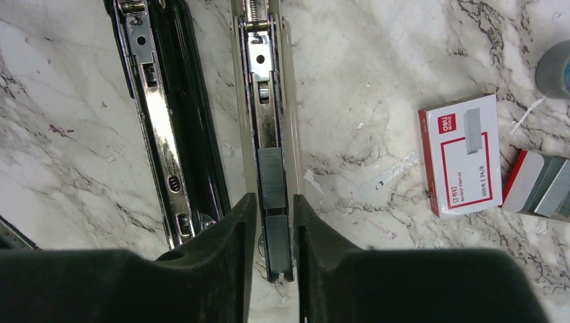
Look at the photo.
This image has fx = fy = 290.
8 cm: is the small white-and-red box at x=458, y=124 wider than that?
nope

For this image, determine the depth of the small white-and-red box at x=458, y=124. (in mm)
163 mm

